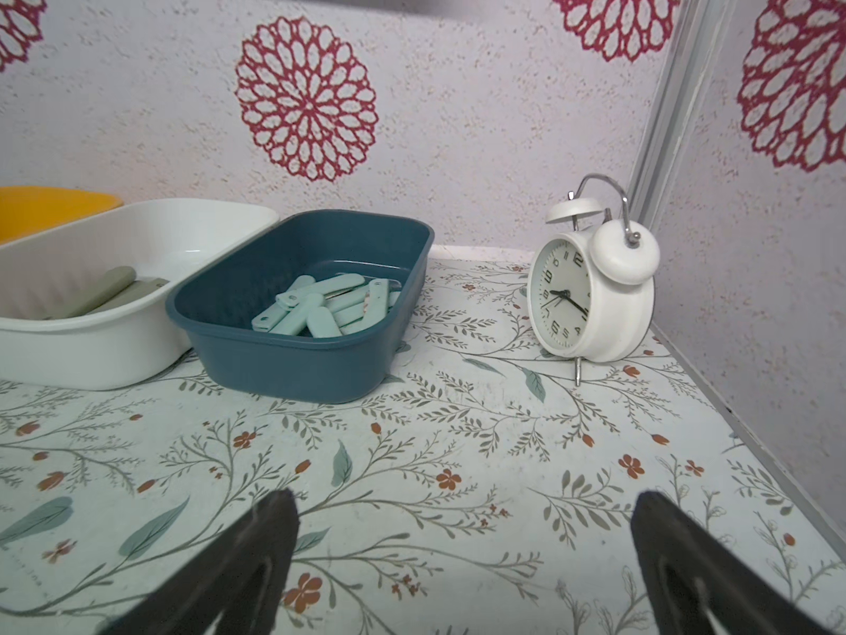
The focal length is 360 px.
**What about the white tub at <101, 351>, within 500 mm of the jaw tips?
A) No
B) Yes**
B

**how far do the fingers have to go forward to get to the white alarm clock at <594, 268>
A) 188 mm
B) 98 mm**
A

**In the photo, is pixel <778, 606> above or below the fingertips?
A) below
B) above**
A

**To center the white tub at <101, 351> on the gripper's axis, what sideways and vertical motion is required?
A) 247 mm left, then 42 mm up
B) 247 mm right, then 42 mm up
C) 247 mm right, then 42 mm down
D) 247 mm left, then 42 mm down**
D

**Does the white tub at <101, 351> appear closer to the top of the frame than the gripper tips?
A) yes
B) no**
A

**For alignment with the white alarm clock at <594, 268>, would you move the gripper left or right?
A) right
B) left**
A

